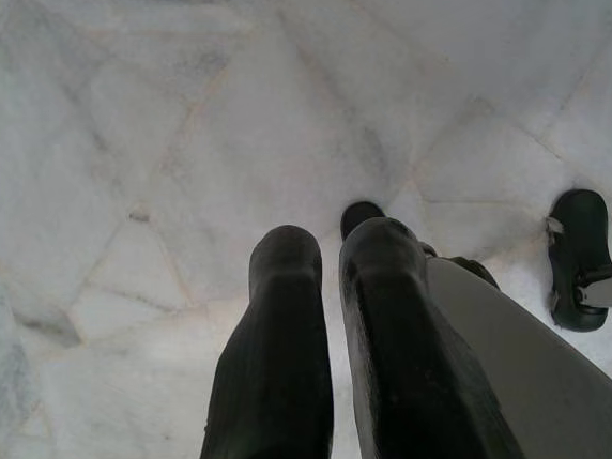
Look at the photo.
distance camera to the floor at x=116, y=134 - 0.615 metres.
distance camera to the spot at x=155, y=428 - 0.673 metres.
distance camera to the spot at x=513, y=26 - 0.550 metres.
distance camera to the spot at x=535, y=204 - 0.574 metres.
distance camera to the spot at x=201, y=170 - 0.605 metres.
distance camera to the spot at x=290, y=212 - 0.599 metres.
